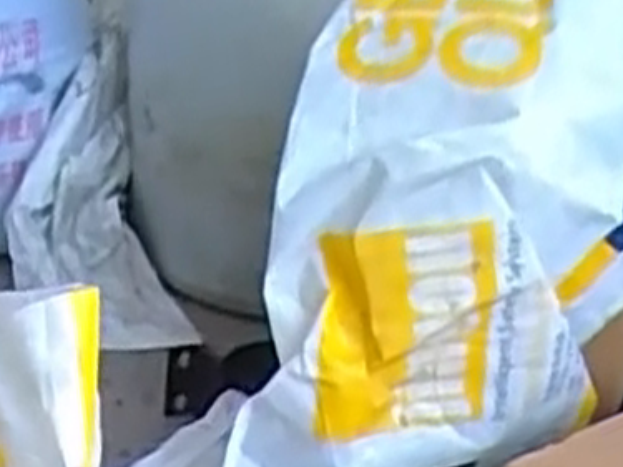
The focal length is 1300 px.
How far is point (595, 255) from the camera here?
2.830 ft

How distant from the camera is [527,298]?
857 mm

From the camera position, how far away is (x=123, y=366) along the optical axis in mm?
1288

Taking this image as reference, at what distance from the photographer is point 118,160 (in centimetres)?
136.3

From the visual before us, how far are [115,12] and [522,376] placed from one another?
0.655 metres

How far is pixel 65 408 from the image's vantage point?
26.04 inches

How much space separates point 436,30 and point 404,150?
0.335 ft

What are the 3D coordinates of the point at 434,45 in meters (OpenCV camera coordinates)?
(0.079, -0.121, 0.863)

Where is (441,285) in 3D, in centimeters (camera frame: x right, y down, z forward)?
(8.2, 3.3, 84.4)

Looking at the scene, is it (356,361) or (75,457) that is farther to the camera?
(356,361)

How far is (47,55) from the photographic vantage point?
1.460 metres

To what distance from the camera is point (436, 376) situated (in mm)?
857

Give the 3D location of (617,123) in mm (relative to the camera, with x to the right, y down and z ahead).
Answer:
(191, -68, 848)

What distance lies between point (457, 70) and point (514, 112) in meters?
0.048

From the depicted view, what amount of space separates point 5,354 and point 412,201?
275 mm

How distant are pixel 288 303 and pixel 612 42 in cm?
26.6

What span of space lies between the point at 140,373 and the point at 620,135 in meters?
0.585

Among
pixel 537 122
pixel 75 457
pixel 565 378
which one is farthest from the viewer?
pixel 565 378

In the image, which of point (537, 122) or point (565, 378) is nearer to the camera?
point (537, 122)

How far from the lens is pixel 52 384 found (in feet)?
2.155

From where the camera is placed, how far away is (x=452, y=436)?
2.886 feet

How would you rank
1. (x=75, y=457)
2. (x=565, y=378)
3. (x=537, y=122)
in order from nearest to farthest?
(x=75, y=457)
(x=537, y=122)
(x=565, y=378)
